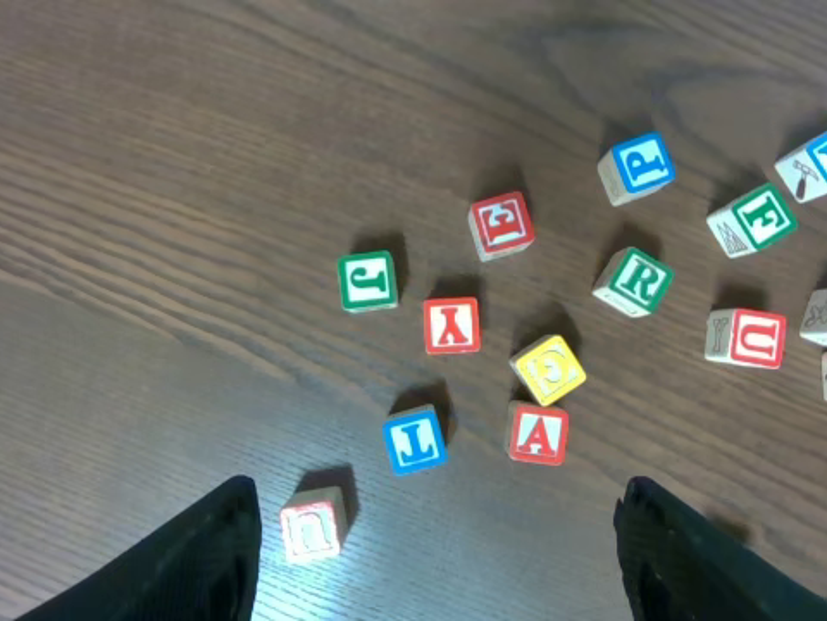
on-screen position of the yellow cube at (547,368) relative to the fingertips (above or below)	above
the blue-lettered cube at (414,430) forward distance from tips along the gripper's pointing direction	0.178 m
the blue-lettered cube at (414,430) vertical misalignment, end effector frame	down 0.123 m
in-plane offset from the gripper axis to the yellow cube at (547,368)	right 0.063 m / down 0.093 m
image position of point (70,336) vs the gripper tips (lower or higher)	higher
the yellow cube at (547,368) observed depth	0.311 m
